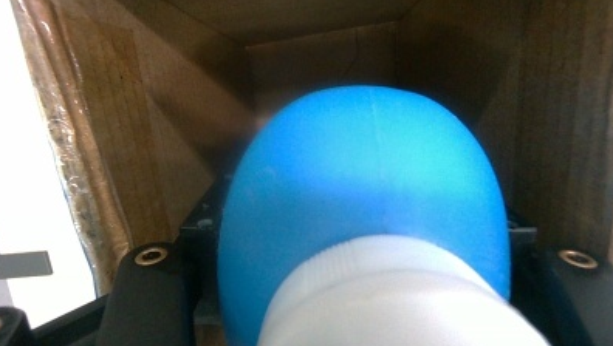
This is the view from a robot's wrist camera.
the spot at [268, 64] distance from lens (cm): 20.7
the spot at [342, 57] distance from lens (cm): 20.5
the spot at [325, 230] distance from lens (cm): 6.5
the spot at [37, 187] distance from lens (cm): 25.4
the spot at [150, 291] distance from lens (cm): 6.1
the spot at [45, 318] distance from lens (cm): 27.8
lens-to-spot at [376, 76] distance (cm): 20.7
